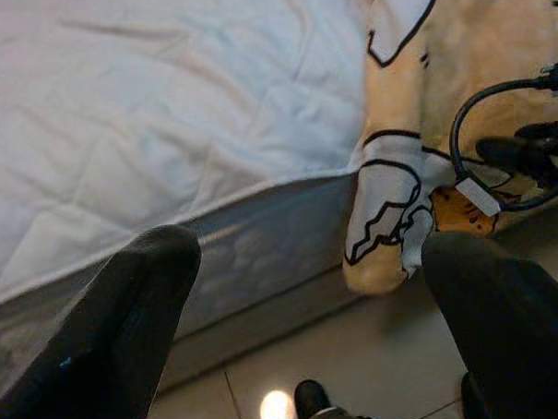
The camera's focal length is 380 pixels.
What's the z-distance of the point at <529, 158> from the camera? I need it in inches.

12.4 in

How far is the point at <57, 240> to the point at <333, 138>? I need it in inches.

10.7 in

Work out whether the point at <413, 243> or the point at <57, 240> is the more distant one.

The point at <413, 243>

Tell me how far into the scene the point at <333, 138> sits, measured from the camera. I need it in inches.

14.4 in

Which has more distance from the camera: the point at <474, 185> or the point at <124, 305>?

The point at <474, 185>

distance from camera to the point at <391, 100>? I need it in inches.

14.3 in

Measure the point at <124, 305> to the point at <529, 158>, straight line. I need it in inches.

13.8 in

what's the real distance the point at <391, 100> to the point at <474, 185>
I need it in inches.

5.4 in

